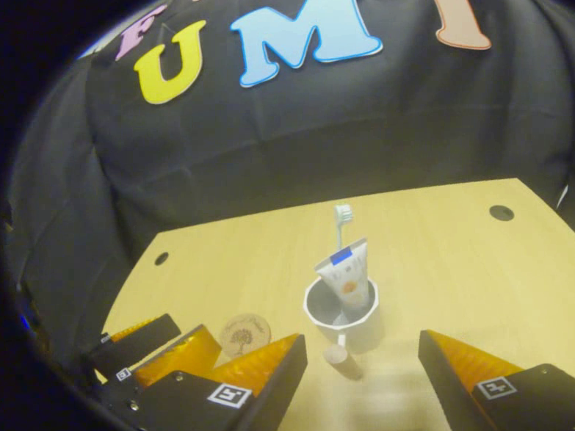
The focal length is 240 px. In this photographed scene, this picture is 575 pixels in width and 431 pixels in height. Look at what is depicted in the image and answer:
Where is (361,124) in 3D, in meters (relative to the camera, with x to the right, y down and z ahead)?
(0.160, -0.248, 0.501)

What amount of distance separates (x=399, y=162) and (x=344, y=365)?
52.5 centimetres

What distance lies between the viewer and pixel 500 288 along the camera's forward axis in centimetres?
20.8

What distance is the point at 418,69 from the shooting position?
0.378 m

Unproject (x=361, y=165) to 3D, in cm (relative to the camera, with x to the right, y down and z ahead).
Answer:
(17.9, -14.5, 55.8)

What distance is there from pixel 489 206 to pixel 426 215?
150mm

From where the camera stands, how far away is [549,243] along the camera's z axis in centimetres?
21.1

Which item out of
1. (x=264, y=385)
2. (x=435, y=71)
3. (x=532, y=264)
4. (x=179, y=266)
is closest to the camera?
(x=264, y=385)

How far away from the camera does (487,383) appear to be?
41 millimetres

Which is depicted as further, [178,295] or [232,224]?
[232,224]

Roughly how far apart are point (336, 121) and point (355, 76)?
0.442 ft

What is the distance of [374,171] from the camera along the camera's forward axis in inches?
21.87

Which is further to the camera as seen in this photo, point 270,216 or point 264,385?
point 270,216

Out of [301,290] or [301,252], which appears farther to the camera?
[301,252]

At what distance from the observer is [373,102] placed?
1.515ft

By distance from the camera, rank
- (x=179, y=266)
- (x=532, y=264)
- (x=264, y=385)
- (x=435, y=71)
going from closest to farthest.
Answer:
(x=264, y=385) < (x=532, y=264) < (x=435, y=71) < (x=179, y=266)

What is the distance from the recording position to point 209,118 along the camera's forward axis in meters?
0.602

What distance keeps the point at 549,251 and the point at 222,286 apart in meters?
0.607

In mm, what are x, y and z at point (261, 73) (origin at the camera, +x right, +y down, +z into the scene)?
(-98, -408, 501)

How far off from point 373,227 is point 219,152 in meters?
0.489

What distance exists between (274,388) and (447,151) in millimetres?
618

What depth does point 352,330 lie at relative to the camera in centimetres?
18.2

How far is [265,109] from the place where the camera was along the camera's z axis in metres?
0.549
